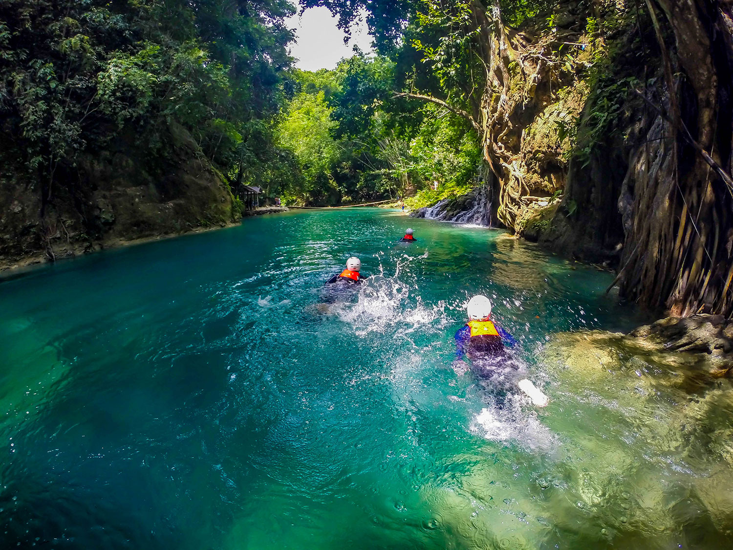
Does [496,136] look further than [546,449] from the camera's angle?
Yes

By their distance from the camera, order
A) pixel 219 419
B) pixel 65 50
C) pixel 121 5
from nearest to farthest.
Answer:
pixel 219 419 → pixel 65 50 → pixel 121 5

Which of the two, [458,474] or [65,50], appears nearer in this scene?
[458,474]

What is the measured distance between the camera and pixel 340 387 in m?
4.80

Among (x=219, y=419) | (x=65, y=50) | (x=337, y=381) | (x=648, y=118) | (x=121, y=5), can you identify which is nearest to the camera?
(x=219, y=419)

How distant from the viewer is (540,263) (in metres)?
11.0

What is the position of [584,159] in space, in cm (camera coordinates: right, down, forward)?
(596, -316, 1040)

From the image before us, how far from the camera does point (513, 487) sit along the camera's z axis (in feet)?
10.4

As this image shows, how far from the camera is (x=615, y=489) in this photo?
3086 mm

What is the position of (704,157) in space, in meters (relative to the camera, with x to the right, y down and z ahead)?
(4.70, -1.64, 5.28)

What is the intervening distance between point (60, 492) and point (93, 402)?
5.07 ft

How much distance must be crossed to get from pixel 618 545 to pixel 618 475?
726 millimetres

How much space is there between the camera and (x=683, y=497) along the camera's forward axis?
9.69ft

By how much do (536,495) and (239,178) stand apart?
94.1ft

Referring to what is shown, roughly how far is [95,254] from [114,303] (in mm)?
7126

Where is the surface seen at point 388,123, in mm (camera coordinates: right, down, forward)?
(1429, -9737, 24406)

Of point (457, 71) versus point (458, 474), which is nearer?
point (458, 474)

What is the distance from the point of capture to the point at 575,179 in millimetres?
11117

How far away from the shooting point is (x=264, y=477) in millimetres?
3375

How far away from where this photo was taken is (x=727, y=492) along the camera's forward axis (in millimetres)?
2949

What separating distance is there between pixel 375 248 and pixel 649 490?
12.4 metres

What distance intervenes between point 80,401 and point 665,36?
1100 cm

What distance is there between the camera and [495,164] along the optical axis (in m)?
17.8
